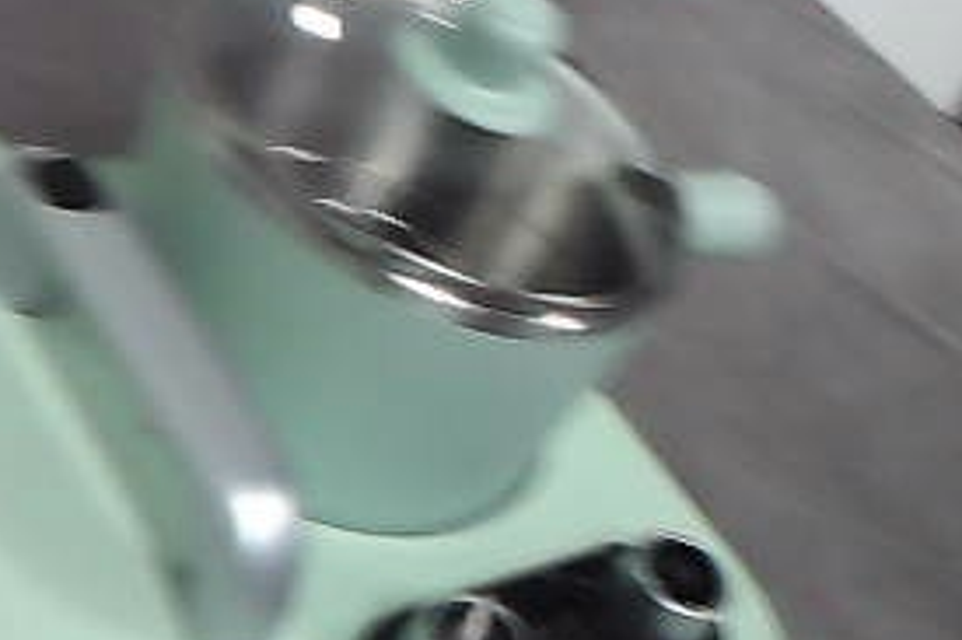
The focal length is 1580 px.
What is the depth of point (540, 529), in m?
0.479
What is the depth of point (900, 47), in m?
1.470
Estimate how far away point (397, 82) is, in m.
0.462
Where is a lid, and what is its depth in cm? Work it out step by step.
Position in the image: (400, 110)
Opposite edges: (200, 3), (678, 252)
Span in the image = √((678 - 200)² + (252 - 3)²) = 539 px
Actual span ≈ 15.6 cm
Depth = focal length · actual span / span in the image = 1580 · 15.6 / 539 = 45.7 cm
